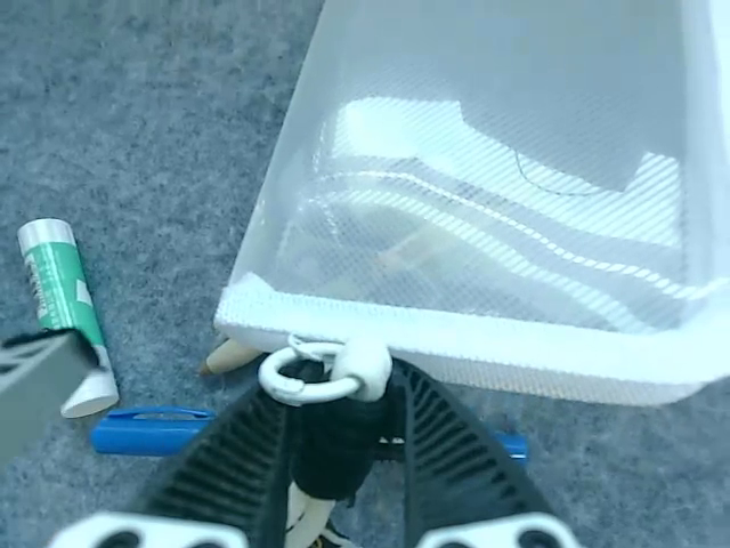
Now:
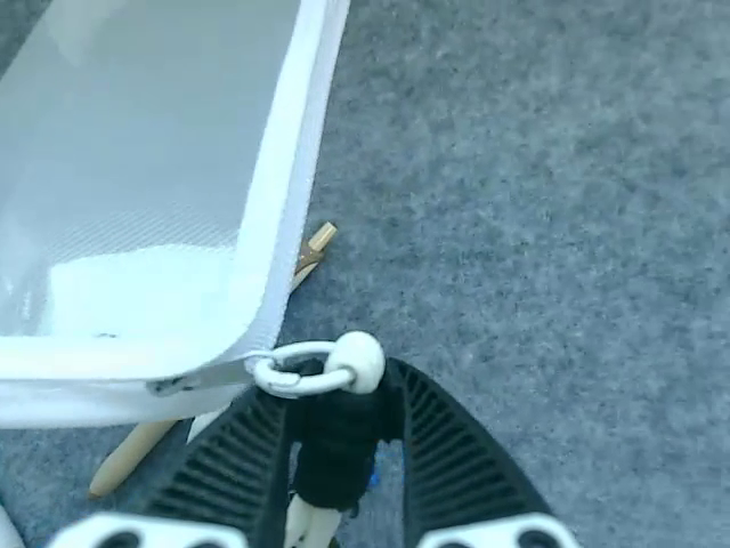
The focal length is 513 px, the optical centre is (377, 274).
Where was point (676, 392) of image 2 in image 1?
out of view
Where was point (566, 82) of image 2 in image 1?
out of view
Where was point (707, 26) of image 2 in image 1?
out of view
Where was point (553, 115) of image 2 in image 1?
out of view
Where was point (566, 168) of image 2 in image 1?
out of view
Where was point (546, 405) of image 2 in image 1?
out of view
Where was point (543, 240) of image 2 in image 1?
out of view
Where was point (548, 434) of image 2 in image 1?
out of view
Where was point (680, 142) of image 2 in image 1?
out of view
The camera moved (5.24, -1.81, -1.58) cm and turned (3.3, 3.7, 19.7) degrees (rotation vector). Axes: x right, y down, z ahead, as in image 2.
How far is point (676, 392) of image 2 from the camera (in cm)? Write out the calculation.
Same point in image 1: out of view, so can't triangulate
Depth ≈ 16.1 cm
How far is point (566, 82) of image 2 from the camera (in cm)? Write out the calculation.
Same point in image 1: out of view, so can't triangulate
Depth ≈ 19.0 cm
